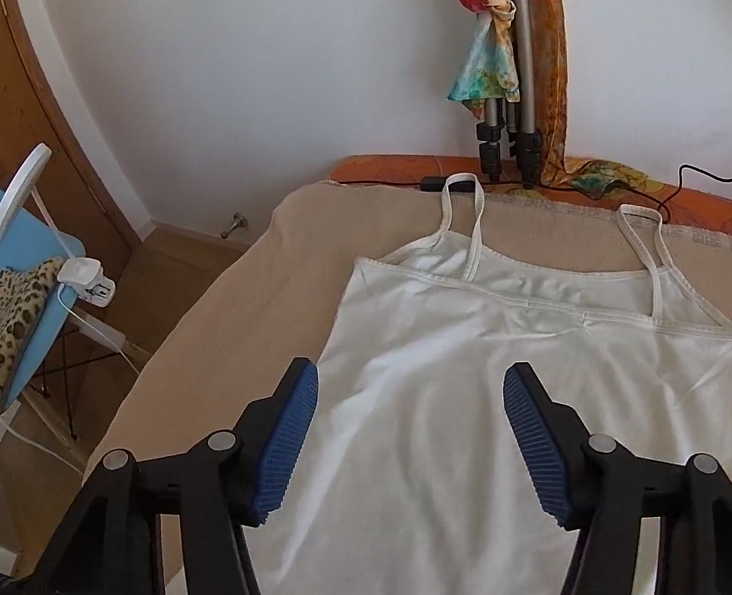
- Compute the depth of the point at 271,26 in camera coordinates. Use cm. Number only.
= 46.3
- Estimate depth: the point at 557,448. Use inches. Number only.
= 2.9
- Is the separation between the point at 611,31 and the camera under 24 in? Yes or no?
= yes
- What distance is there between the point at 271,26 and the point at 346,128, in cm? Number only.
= 21.4
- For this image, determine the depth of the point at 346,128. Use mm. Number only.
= 565
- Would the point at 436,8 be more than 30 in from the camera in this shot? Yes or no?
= no
